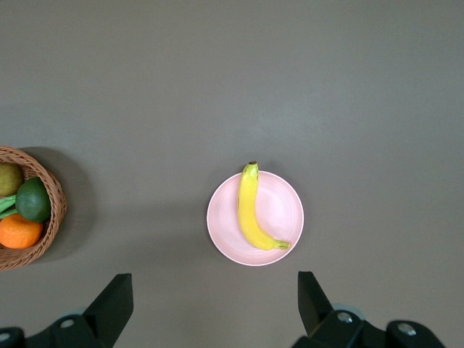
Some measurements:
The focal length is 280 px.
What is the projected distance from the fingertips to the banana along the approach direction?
39.4 cm.
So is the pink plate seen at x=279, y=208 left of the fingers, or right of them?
Right.
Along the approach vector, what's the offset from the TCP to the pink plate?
42.0 cm.
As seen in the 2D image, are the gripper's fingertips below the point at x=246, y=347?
No.
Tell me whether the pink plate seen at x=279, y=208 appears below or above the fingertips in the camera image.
Above.
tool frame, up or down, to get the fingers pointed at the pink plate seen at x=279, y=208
Down.
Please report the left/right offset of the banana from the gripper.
Right by 5.5 cm.
